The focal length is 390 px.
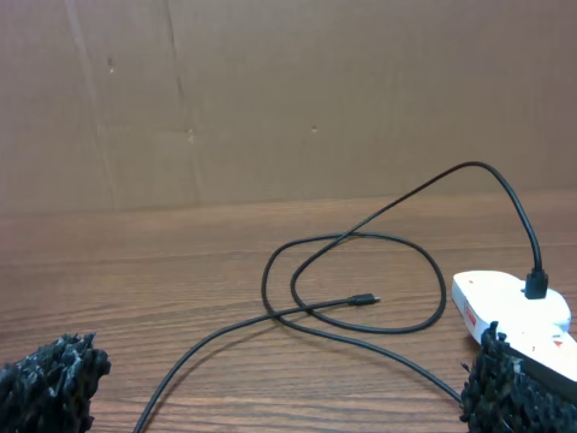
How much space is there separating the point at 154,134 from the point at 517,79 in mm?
545

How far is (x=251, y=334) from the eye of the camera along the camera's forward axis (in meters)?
0.36

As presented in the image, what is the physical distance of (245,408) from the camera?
0.29 metres

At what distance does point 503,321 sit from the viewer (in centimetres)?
27.9

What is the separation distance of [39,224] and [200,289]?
1.226 feet

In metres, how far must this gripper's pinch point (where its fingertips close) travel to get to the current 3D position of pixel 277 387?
0.24

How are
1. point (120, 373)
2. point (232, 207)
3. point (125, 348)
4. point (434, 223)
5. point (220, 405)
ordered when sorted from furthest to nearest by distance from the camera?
1. point (232, 207)
2. point (434, 223)
3. point (125, 348)
4. point (120, 373)
5. point (220, 405)

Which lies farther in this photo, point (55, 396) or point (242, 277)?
point (242, 277)

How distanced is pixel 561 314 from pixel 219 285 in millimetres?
318

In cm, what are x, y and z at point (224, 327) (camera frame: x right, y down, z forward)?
(-6.2, 10.7, 37.6)

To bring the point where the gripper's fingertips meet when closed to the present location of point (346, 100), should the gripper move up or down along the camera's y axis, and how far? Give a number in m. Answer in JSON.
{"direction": "up", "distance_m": 0.206}

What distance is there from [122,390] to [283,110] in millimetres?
423

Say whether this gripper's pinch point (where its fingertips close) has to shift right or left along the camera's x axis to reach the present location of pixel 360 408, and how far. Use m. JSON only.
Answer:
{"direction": "right", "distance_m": 0.053}

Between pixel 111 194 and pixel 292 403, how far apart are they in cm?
49.9

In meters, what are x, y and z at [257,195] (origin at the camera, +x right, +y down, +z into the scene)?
(-0.051, -0.035, 0.642)

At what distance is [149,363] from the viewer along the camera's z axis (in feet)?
1.11

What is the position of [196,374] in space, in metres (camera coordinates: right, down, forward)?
(-0.077, 0.133, 0.327)

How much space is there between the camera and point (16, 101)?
1.938ft

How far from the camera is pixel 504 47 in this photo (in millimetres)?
542

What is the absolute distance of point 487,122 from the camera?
0.59 m

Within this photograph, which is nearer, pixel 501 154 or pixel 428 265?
pixel 428 265

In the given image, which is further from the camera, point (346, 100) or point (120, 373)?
point (346, 100)

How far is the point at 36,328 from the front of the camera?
1.290 ft

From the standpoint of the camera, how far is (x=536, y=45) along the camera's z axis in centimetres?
54.0

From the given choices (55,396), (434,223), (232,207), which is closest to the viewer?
(55,396)

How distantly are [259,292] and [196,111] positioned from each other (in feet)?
1.02

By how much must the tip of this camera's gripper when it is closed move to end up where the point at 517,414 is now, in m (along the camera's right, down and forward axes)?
(0.047, 0.006, -0.016)
